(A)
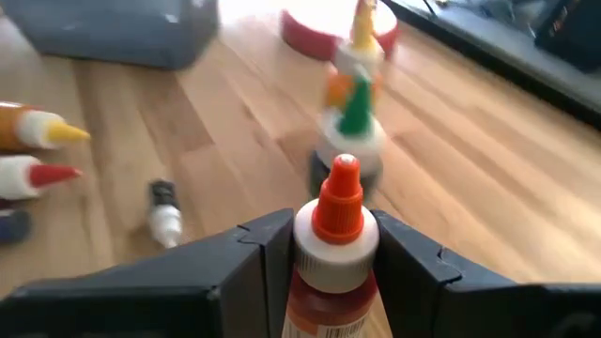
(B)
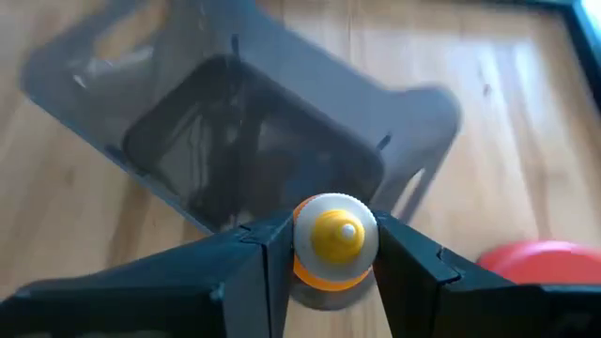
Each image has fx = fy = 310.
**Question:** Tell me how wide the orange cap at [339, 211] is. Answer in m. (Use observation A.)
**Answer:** 0.012 metres

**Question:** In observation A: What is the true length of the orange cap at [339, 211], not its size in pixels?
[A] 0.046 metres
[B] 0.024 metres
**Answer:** B

